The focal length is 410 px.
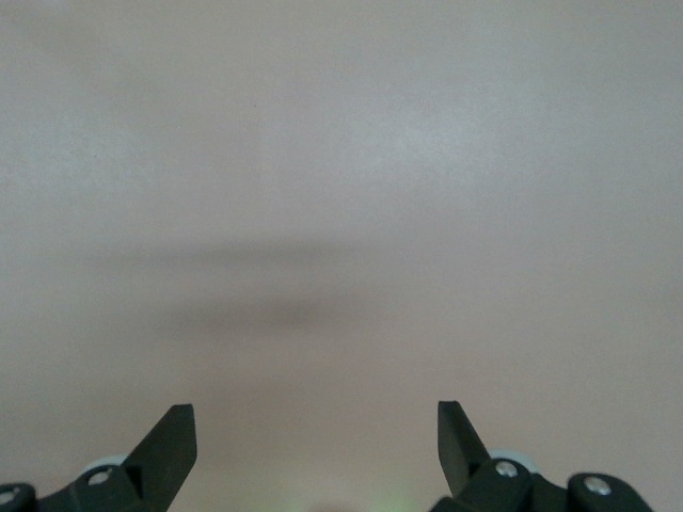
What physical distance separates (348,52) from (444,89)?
14.1cm

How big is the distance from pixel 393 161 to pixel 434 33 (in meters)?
0.18

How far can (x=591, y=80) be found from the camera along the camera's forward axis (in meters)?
0.56

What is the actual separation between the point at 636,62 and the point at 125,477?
2.331 feet

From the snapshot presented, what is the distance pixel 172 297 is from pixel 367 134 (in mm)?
385

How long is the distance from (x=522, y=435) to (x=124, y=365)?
650 millimetres

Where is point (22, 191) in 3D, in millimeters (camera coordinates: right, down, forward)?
(-484, -100, 616)

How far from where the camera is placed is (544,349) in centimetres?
62.9

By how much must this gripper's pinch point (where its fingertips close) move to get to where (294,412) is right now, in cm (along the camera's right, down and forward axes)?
(-7.0, 18.9, 49.9)

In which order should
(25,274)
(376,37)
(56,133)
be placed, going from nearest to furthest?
(376,37), (56,133), (25,274)

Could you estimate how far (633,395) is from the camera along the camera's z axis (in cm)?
63.5

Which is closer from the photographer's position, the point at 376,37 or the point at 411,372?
the point at 376,37

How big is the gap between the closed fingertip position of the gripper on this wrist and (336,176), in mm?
467

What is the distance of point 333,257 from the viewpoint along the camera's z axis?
61.8 cm

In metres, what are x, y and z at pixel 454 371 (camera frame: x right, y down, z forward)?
(0.171, 0.178, 0.641)

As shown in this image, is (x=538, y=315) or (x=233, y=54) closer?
(x=233, y=54)

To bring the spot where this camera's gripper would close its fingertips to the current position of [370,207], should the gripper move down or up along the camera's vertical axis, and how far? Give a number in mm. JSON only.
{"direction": "up", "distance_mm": 133}

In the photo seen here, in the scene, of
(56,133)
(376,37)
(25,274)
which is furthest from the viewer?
(25,274)

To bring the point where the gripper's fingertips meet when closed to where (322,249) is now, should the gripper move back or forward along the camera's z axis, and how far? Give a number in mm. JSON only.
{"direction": "forward", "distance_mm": 453}

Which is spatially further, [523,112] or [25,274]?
[25,274]

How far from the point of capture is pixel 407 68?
566 mm

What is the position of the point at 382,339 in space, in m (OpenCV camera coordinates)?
(0.059, 0.127, 0.638)

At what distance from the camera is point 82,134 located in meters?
0.60

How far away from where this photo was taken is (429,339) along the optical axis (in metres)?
0.63

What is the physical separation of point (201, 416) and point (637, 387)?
691 mm

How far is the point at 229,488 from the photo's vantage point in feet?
2.27

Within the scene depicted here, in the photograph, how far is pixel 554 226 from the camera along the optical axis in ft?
1.96
